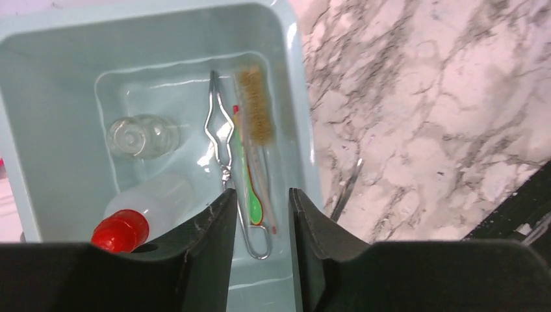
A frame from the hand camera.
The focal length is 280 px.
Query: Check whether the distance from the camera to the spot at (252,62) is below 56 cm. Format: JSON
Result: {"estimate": true}
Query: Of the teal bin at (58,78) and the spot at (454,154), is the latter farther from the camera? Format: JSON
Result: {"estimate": true}
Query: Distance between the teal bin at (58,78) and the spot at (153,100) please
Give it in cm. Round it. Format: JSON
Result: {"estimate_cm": 10}
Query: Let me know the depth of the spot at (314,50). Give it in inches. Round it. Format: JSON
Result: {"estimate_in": 13}
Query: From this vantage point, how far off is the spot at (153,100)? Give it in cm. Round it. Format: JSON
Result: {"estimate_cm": 33}
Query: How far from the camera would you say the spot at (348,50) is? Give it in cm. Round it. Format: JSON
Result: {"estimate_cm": 34}
